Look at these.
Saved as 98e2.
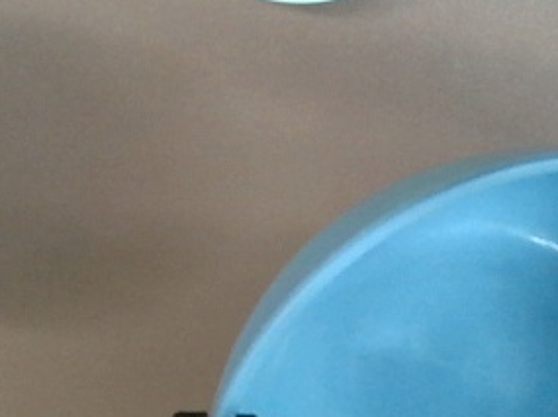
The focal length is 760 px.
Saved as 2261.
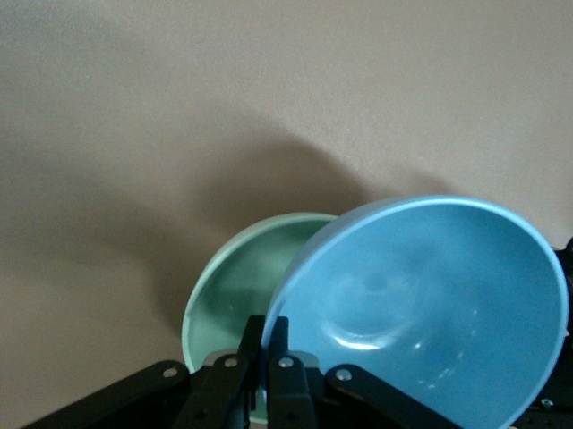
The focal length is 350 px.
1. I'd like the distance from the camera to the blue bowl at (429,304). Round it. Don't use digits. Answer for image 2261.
nineteen centimetres
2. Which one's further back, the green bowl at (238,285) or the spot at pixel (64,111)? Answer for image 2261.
the green bowl at (238,285)
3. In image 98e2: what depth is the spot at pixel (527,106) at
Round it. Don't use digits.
thirty-eight centimetres
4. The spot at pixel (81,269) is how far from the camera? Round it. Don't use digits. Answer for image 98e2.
thirty-six centimetres
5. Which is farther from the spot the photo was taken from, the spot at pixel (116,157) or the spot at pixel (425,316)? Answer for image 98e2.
the spot at pixel (116,157)
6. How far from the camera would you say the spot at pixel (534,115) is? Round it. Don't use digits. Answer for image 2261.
twenty-five centimetres
